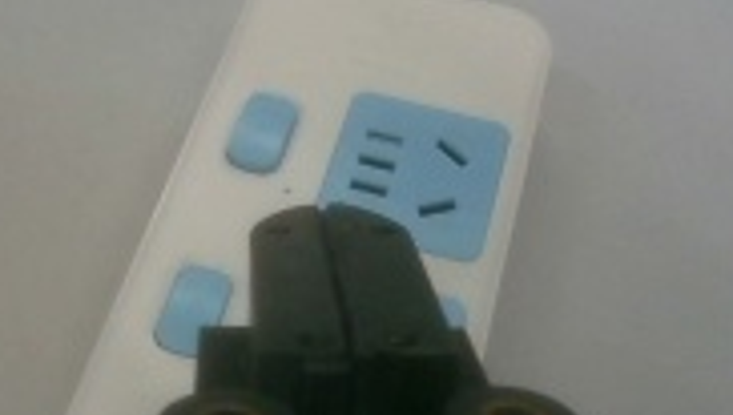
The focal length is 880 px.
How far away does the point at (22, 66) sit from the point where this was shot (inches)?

Approx. 9.0 in.

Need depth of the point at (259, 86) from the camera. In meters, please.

Approx. 0.194 m.

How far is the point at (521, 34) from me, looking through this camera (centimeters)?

Approx. 20.6 cm.

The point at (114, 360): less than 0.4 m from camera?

Yes.

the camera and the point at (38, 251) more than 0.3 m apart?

No.

